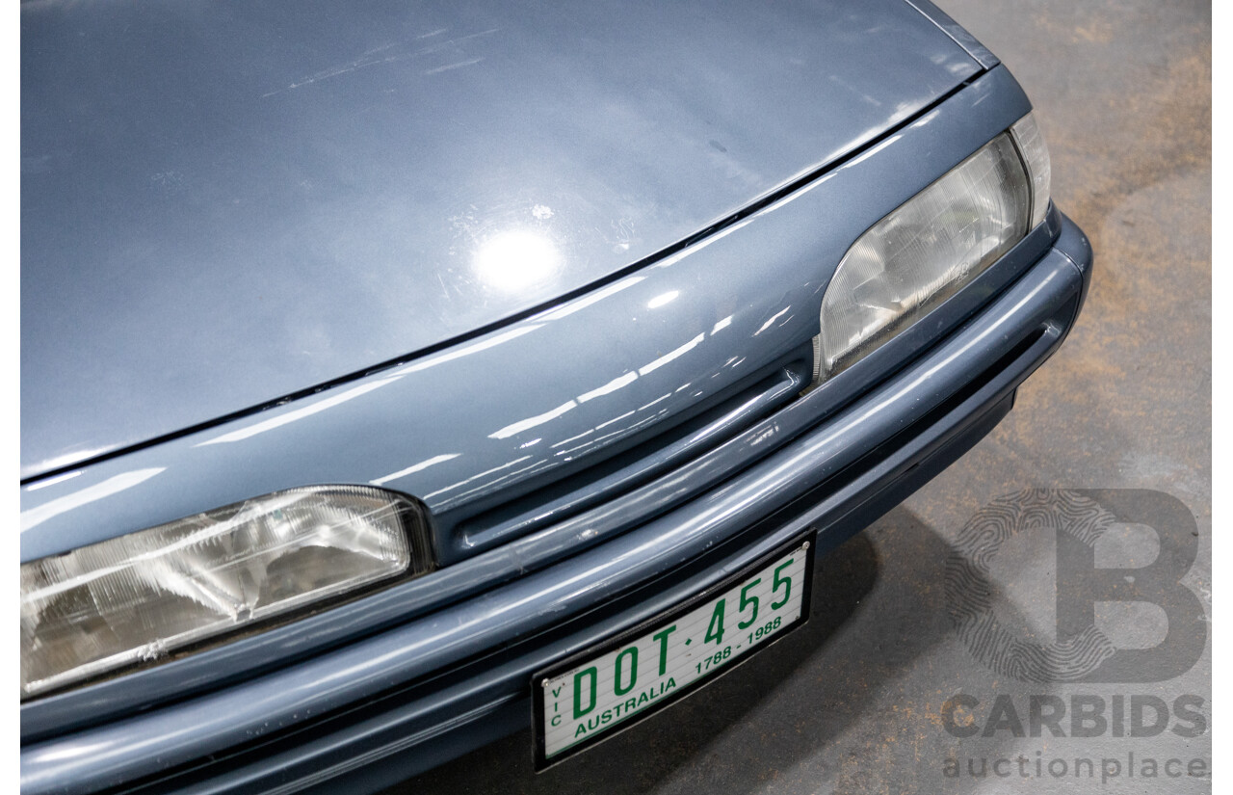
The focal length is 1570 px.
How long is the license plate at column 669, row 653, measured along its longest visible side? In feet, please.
About 1.2 feet.

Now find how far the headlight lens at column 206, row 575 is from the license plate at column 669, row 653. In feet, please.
About 1.7 feet.

